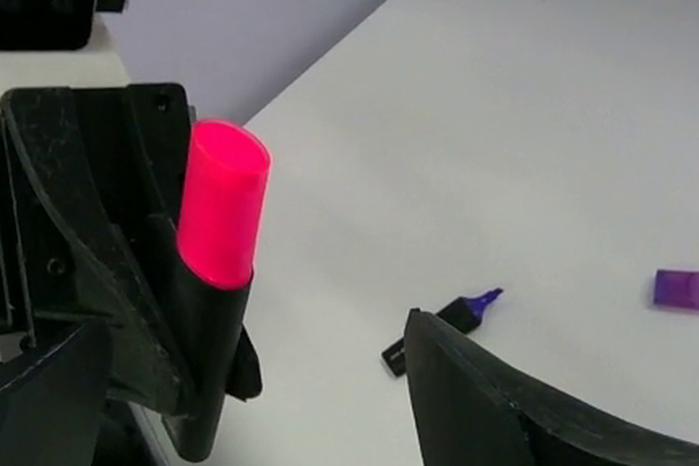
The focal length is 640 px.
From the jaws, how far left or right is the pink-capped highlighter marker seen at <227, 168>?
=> Left 0.6 centimetres
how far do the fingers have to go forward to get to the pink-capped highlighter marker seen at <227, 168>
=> 2.1 centimetres
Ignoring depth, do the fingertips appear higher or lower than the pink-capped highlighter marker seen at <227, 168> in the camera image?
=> Lower
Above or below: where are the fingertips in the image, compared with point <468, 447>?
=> Above
